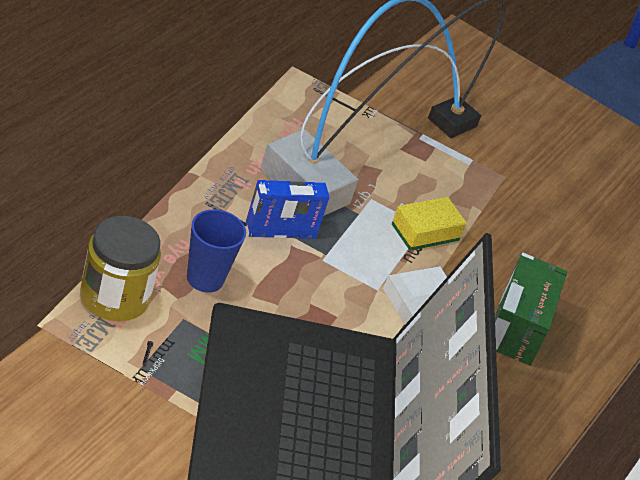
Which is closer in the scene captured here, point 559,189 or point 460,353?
point 460,353

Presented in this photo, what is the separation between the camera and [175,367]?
1865 millimetres

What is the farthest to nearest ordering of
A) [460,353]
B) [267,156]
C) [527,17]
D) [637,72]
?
[527,17], [637,72], [267,156], [460,353]

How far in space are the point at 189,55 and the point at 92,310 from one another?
6.454ft

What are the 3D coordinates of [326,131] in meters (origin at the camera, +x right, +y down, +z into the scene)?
(0.010, -0.159, 2.256)

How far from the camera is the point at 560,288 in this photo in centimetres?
202.3

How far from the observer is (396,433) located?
6.040 ft

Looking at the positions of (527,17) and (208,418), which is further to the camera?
(527,17)

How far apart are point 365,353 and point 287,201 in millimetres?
233

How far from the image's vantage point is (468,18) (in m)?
4.188

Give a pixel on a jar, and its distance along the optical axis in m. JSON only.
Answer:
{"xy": [120, 268], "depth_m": 1.827}

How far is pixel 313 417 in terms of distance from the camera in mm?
1845

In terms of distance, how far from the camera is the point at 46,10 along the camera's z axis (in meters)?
3.764

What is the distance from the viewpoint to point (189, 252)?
1.940m

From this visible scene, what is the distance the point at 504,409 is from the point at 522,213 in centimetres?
38.6

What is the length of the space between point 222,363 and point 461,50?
0.842 metres

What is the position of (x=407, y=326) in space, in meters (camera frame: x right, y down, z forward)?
(0.111, 0.110, 1.944)

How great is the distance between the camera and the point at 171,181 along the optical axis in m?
3.437
